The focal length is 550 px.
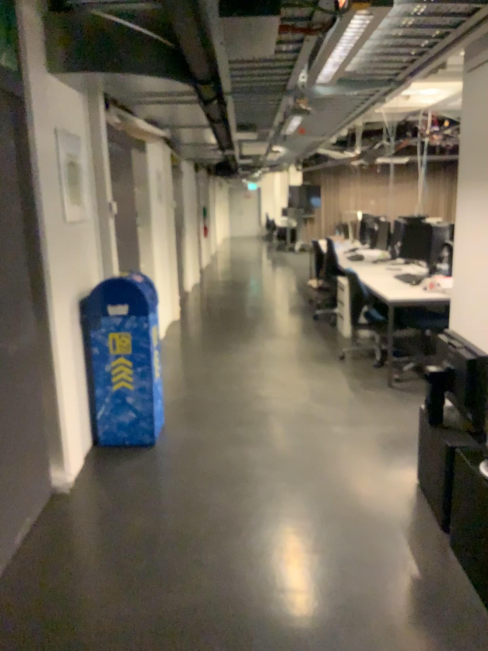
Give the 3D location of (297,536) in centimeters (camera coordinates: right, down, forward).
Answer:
(25, 100, 251)

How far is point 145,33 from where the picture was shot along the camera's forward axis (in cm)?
295

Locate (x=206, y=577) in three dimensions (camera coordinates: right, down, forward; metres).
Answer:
(-0.15, 1.06, 2.25)

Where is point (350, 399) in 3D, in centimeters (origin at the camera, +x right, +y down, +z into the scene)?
(83, 62, 421)

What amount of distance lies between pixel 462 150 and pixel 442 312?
1.71 metres

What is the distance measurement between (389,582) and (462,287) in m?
1.97

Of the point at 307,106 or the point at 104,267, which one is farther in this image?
the point at 104,267

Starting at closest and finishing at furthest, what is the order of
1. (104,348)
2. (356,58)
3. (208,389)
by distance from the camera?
(356,58) → (104,348) → (208,389)

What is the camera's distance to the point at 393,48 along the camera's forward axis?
2469 mm

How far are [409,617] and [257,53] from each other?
212cm

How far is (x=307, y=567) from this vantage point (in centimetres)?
230

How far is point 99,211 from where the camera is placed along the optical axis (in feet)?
12.3

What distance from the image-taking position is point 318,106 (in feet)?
11.7

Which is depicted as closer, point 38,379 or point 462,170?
point 38,379

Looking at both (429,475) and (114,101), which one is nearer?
(429,475)

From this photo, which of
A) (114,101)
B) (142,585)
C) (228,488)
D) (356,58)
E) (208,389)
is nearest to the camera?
(142,585)

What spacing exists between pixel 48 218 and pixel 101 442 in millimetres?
1476

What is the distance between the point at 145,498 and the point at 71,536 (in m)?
0.43

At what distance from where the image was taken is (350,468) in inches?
123

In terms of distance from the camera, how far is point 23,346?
2559 mm

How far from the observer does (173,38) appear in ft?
9.92

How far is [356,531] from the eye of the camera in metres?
2.53

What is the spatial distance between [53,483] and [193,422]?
1134 mm
